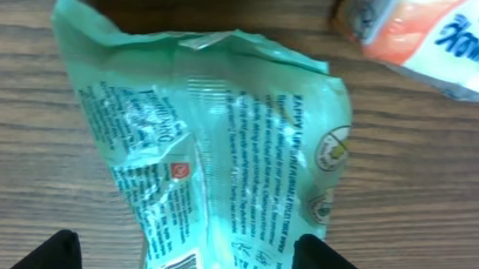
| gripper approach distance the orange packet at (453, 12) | 1.3 cm |
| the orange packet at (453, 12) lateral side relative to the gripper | right |
